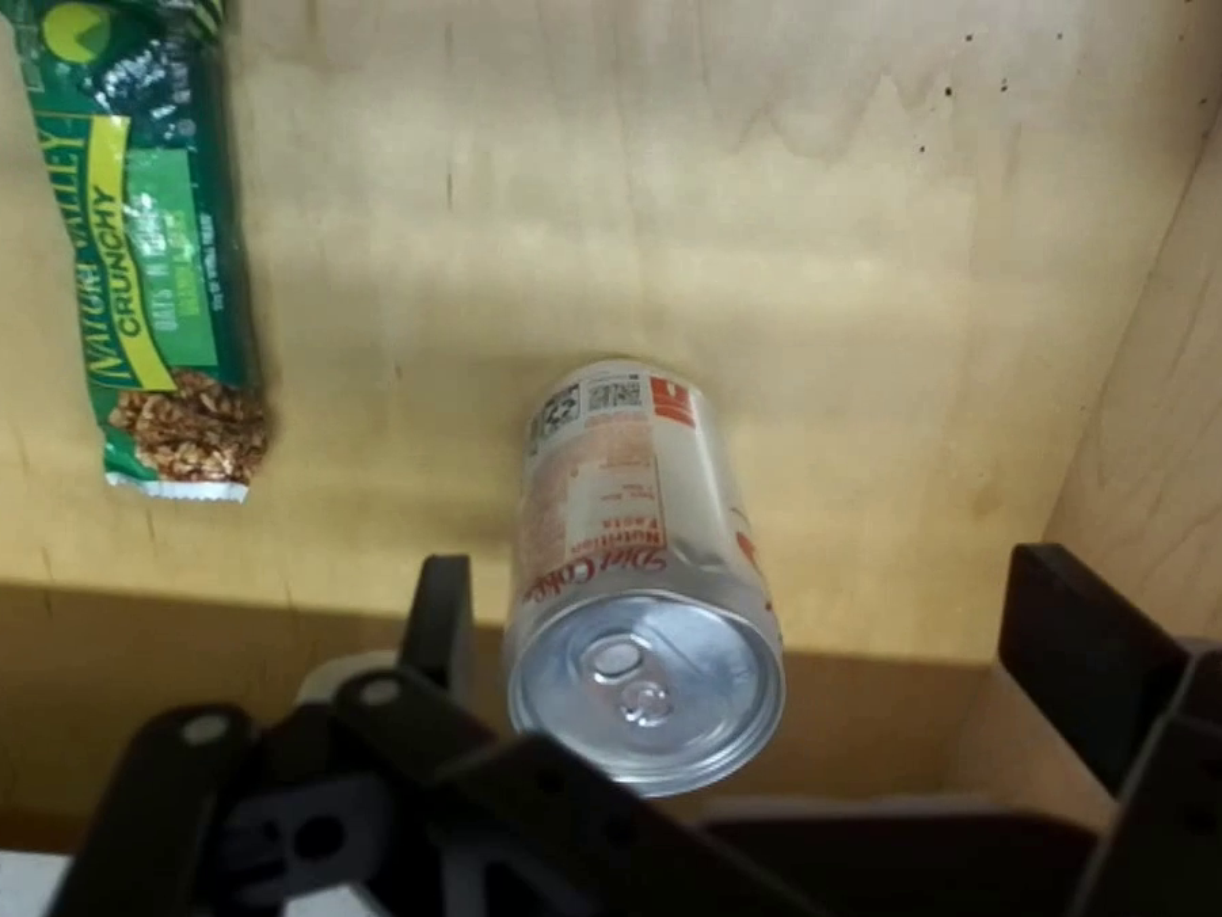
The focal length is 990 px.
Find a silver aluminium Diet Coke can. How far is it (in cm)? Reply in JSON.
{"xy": [638, 577], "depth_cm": 18.3}
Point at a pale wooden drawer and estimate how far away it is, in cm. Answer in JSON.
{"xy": [844, 243], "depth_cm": 25.0}
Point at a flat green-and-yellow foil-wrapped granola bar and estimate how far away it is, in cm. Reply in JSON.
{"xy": [145, 258], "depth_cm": 22.5}
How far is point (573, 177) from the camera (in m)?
0.243
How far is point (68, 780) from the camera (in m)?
0.339
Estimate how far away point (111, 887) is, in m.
0.086
